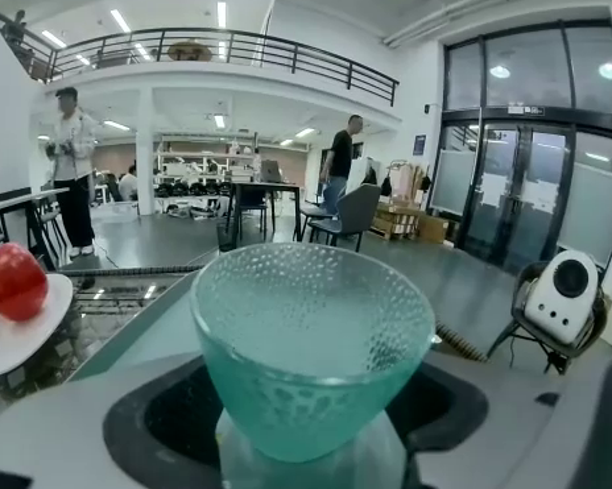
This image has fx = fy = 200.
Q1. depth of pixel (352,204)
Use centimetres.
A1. 144.4cm

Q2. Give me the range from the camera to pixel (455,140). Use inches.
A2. 134.3in

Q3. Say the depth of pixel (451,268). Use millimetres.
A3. 2453mm

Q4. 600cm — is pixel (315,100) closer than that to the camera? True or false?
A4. True

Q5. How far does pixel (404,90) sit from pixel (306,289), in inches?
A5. 229.4in

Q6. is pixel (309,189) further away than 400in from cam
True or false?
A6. False

